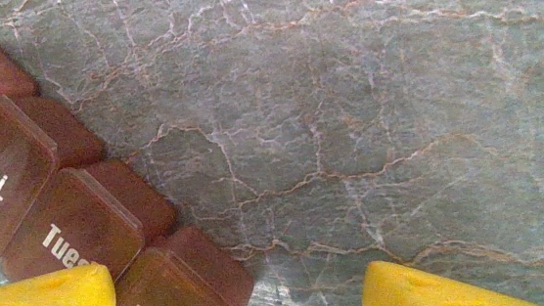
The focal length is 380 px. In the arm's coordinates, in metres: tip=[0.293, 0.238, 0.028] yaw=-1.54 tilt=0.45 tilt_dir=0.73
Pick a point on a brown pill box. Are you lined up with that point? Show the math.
Brown pill box: pixel (184, 293)
Spot straight below the gripper: (236, 280)
Offset right in the image ≈ -0.010 m
Offset up in the image ≈ -0.001 m
Image right, in the arm's axes = (cos(yaw), sin(yaw)) = (cos(-1.54), sin(-1.54)) = (0.031, -1.000)
Image up, in the arm's axes = (-sin(yaw), cos(yaw)) = (1.000, 0.031)
Move = offset right * image right + offset up * image up = -0.010 * (0.031, -1.000) + (-0.001) * (1.000, 0.031) = (-0.001, 0.010) m
Target = tip + move = (0.293, 0.238) + (-0.001, 0.010) = (0.292, 0.248) m
Length of the move = sqrt((-0.001)^2 + 0.010^2) = 0.010 m
Lined up (within 0.02 m)? 0.010 < 0.02, so yes
